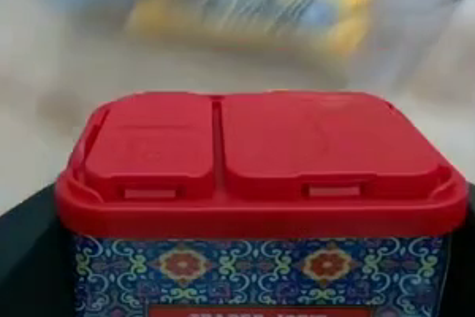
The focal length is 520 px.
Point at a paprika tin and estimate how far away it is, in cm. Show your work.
Location: (258, 238)
Edges: (76, 242), (448, 242)
Span in the image = 448 − 76 = 372 px
Real span ≈ 5.6 cm
Distance from the camera = focal length × real span / span in the image = 520 × 5.6 / 372 = 7.8 cm
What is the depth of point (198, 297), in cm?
8.1
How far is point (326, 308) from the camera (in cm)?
8.2
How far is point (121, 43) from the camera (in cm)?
33.3
